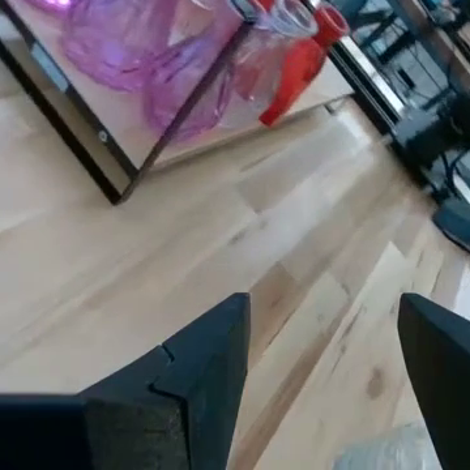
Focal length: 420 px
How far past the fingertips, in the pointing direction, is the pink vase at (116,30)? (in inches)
8.4 in
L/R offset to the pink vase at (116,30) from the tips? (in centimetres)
12.8 cm to the left
